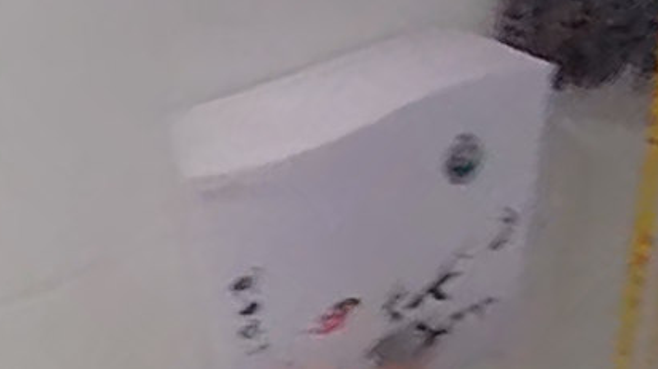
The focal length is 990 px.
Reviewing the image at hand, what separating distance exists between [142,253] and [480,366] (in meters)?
0.46

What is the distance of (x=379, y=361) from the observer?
41.74 inches

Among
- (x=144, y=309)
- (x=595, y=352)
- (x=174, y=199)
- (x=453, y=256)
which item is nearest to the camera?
(x=174, y=199)

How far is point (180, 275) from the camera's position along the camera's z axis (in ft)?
3.04

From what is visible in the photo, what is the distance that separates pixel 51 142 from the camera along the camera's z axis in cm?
87.5

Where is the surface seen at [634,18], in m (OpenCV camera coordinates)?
(0.324, -0.177, 1.048)

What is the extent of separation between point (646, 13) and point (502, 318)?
37.4 centimetres

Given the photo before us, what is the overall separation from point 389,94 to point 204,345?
1.049 feet

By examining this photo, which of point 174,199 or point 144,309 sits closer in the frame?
point 174,199

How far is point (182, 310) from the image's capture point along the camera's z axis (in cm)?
95.2

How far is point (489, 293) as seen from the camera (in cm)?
111.2

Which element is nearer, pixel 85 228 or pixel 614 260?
pixel 85 228

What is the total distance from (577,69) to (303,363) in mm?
481

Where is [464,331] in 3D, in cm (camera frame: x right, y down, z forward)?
(15.4, 16.7, 111.8)

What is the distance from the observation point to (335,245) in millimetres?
1008

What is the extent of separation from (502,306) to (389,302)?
0.505 ft

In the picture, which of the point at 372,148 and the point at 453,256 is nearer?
the point at 372,148

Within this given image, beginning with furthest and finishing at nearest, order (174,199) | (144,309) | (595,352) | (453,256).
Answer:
(595,352) > (453,256) > (144,309) > (174,199)

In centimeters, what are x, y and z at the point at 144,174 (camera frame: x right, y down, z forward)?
(-15.9, -0.9, 86.2)

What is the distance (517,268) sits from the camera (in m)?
1.10

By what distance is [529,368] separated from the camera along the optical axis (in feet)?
3.85

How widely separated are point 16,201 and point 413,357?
0.45 meters

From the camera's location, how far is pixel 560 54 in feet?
3.85
